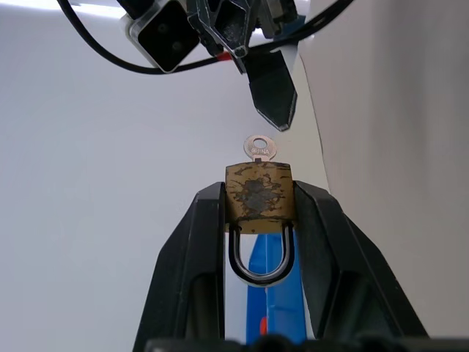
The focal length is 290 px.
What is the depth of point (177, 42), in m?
0.217
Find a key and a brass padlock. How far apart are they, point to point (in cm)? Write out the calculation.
Key: pixel (260, 147), depth ≈ 11.3 cm
Brass padlock: pixel (257, 192), depth ≈ 9.4 cm
Offset in the image plane ≈ 1.7 cm
Depth offset = 11.3 - 9.4 = 1.9 cm
Distance = √(offset in the image plane² + depth offset²) = √(1.7² + 1.9²) = 2.5 cm
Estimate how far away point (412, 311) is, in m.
0.058
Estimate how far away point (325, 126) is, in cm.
46.8
